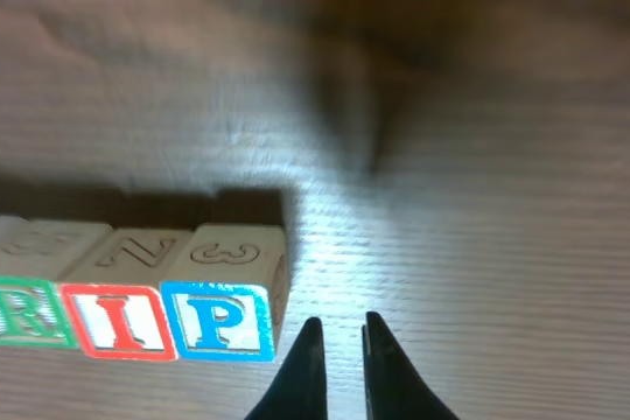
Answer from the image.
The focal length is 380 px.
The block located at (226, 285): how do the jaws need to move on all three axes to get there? Looks like 2.9cm to the left, 1.0cm up and 1.2cm forward.
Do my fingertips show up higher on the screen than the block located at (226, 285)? No.
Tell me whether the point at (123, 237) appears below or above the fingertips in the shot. In the shot, the point at (123, 237) is above the fingertips.
